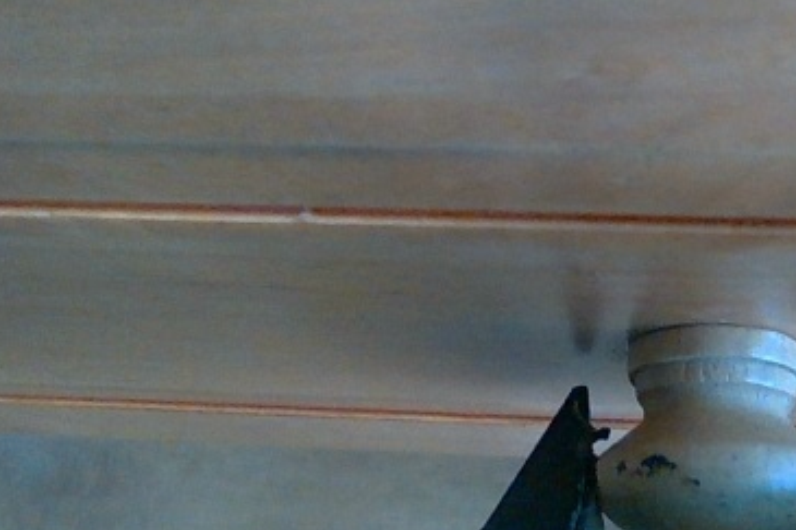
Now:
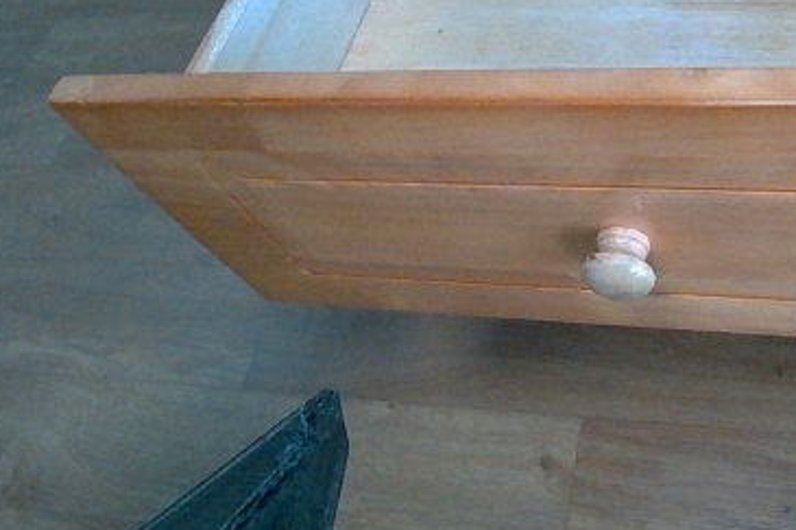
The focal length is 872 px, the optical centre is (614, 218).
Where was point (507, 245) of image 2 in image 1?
out of view
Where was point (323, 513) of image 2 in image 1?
on the gripper
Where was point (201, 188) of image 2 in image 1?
out of view
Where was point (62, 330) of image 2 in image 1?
out of view
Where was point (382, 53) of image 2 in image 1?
out of view
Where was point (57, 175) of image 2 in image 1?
out of view
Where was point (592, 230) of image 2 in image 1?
out of view
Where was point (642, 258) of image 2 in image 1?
out of view
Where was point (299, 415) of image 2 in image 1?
on the gripper
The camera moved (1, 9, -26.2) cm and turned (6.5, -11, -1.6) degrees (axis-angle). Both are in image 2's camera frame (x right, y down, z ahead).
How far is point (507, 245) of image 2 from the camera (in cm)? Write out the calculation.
Same point in image 1: out of view, so can't triangulate
Depth by eye ≈ 31.2 cm
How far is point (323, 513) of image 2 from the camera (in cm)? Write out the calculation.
Same point in image 1: it moves with the camera, so can't triangulate
Depth by eye ≈ 9.2 cm
